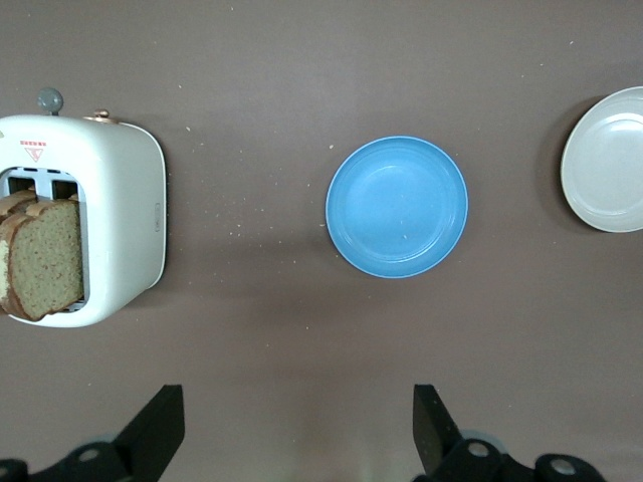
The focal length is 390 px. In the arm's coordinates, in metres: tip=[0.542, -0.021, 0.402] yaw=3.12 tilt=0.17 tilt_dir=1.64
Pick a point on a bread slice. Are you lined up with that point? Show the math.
Bread slice: pixel (41, 253)
Where the gripper would land: (312, 216)
Offset right in the image ~ -0.251 m
Offset up in the image ~ 0.008 m, after correcting for the viewing angle (in raw pixels, the point is below the landing spot)
Image right, in the arm's axes = (cos(yaw), sin(yaw)) = (cos(3.12), sin(3.12)) = (-1.000, 0.022)
Image up, in the arm's axes = (-sin(yaw), cos(yaw)) = (-0.022, -1.000)
Move = offset right * image right + offset up * image up = -0.251 * (-1.000, 0.022) + 0.008 * (-0.022, -1.000) = (0.251, -0.014) m
New position = tip + move = (0.542, -0.021) + (0.251, -0.014) = (0.793, -0.035) m
Distance to move = sqrt(0.251**2 + (-0.014)**2) = 0.251 m
Lined up (within 0.02 m)? 0.251 >= 0.02, so no
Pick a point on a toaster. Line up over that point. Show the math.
Toaster: pixel (96, 158)
Where the gripper would land: (312, 216)
Offset right in the image ~ -0.210 m
Offset up in the image ~ 0.092 m
Image right, in the arm's axes = (cos(yaw), sin(yaw)) = (cos(3.12), sin(3.12)) = (-1.000, 0.022)
Image up, in the arm's axes = (-sin(yaw), cos(yaw)) = (-0.022, -1.000)
Move = offset right * image right + offset up * image up = -0.210 * (-1.000, 0.022) + 0.092 * (-0.022, -1.000) = (0.208, -0.097) m
New position = tip + move = (0.542, -0.021) + (0.208, -0.097) = (0.750, -0.118) m
Distance to move = sqrt(0.208**2 + (-0.097)**2) = 0.230 m
Lined up to begin with (within 0.02 m)? 0.230 >= 0.02, so no
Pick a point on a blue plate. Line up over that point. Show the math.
Blue plate: pixel (396, 201)
Where the gripper would land: (312, 216)
Offset right in the image ~ 0.120 m
Offset up in the image ~ 0.021 m
Image right, in the arm's axes = (cos(yaw), sin(yaw)) = (cos(3.12), sin(3.12)) = (-1.000, 0.022)
Image up, in the arm's axes = (-sin(yaw), cos(yaw)) = (-0.022, -1.000)
Move = offset right * image right + offset up * image up = 0.120 * (-1.000, 0.022) + 0.021 * (-0.022, -1.000) = (-0.120, -0.018) m
New position = tip + move = (0.542, -0.021) + (-0.120, -0.018) = (0.422, -0.039) m
Distance to move = sqrt((-0.120)**2 + (-0.018)**2) = 0.121 m
Lined up to begin with (within 0.02 m)? 0.121 >= 0.02, so no
